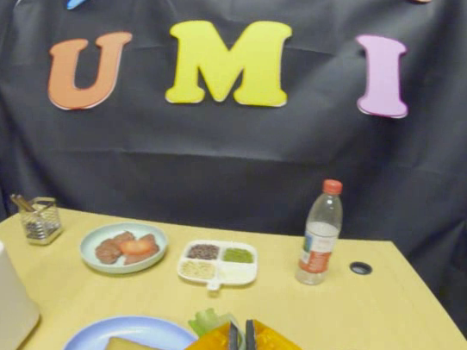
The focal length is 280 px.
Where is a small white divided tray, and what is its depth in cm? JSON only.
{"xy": [219, 263], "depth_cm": 56.2}
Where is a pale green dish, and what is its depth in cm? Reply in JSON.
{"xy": [123, 247], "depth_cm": 56.2}
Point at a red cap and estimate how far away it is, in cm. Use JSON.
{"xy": [332, 188], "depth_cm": 47.4}
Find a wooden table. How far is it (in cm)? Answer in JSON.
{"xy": [384, 317], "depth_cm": 42.8}
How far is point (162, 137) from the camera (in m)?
0.797
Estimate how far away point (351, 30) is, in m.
0.660
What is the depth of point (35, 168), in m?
0.785
